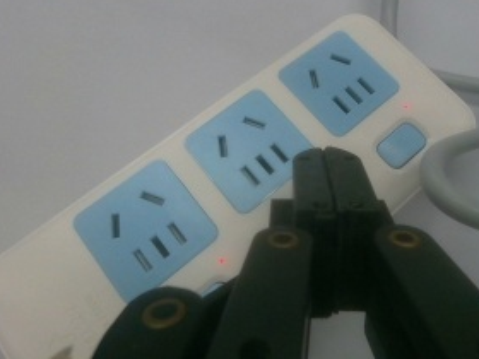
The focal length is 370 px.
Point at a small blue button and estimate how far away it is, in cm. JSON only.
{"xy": [402, 144], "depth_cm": 13.0}
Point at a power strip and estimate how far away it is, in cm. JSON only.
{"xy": [158, 229], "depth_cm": 11.5}
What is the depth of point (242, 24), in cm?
17.9
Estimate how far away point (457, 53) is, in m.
0.181
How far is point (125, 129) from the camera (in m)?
0.158
